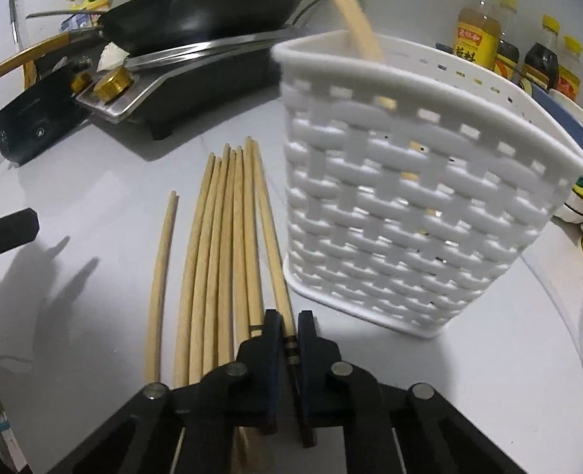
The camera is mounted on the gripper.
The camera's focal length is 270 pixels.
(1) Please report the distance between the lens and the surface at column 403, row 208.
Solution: The surface at column 403, row 208 sits about 7.4 centimetres away.
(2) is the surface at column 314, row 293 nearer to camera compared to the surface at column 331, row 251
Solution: No
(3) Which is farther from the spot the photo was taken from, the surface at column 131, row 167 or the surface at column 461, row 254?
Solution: Probably the surface at column 131, row 167.
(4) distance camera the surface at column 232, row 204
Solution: The surface at column 232, row 204 sits about 18.1 centimetres away.
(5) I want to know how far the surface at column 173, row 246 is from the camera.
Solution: The surface at column 173, row 246 sits about 16.2 centimetres away.
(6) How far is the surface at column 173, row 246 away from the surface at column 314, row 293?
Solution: Around 9.6 centimetres.
